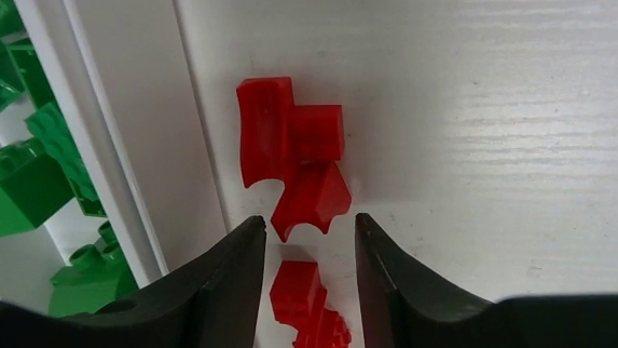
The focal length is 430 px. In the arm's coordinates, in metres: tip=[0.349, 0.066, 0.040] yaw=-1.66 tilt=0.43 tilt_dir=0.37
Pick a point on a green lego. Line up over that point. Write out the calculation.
Green lego: at (24, 187)
Where the gripper would land: (318, 202)
Gap right in the picture ≈ -0.090 m
Gap up in the picture ≈ 0.018 m
Picture right, in the arm's axes = (cos(yaw), sin(yaw)) = (cos(-1.66), sin(-1.66)) = (-0.089, -0.996)
Picture up, in the arm's axes = (-sin(yaw), cos(yaw)) = (0.996, -0.089)
Move = gap right × picture right + gap up × picture up = -0.090 × (-0.089, -0.996) + 0.018 × (0.996, -0.089) = (0.026, 0.088) m
Target = tip + move = (0.349, 0.066) + (0.026, 0.088) = (0.375, 0.154) m
Length of the move = √(0.026² + 0.088²) = 0.092 m
Lined up already (within 0.02 m)? 0.092 ≥ 0.02, so no
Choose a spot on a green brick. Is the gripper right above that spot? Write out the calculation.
Green brick: at (45, 122)
Where the gripper would land: (318, 202)
Gap right in the picture ≈ -0.073 m
Gap up in the picture ≈ 0.042 m
Picture right, in the arm's axes = (cos(yaw), sin(yaw)) = (cos(-1.66), sin(-1.66)) = (-0.089, -0.996)
Picture up, in the arm's axes = (-sin(yaw), cos(yaw)) = (0.996, -0.089)
Move = gap right × picture right + gap up × picture up = -0.073 × (-0.089, -0.996) + 0.042 × (0.996, -0.089) = (0.048, 0.069) m
Target = tip + move = (0.349, 0.066) + (0.048, 0.069) = (0.397, 0.135) m
Length of the move = √(0.048² + 0.069²) = 0.084 m
Lined up (within 0.02 m)? 0.084 ≥ 0.02, so no
